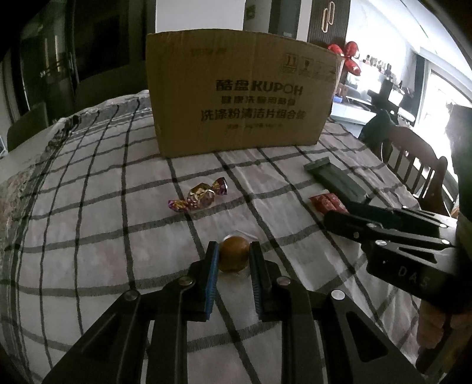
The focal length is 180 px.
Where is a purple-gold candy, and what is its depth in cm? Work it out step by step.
Pixel: (200, 196)
Edge pixels: (175, 211), (226, 183)
Size in pixels = sqrt((226 - 175)^2 + (211 - 183)^2) = 58 px
Actual size: about 5.1 cm
Depth = focal length * actual size / size in pixels = 180 * 5.1 / 58 = 15.8 cm
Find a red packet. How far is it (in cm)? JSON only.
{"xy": [327, 201], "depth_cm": 15.7}
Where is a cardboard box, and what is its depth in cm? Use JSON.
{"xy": [223, 89], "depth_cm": 15.7}
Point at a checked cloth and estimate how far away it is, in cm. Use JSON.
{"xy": [94, 231], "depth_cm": 13.4}
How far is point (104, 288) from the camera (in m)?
0.103
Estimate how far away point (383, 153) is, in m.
0.347
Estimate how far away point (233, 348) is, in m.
0.088
